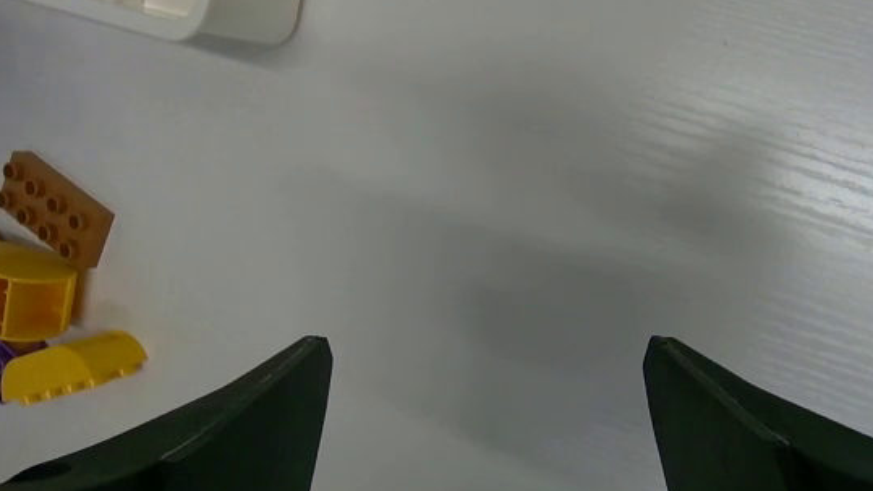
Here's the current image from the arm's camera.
**Question:** Taking min over x of the image's centre point and the yellow curved lego at pixel [20, 286], which would be picked, the centre or the object?
**Answer:** The object

**Question:** Is the brown lego at pixel [38, 195] neither left of the centre nor in the exact middle of the photo?
**Answer:** No

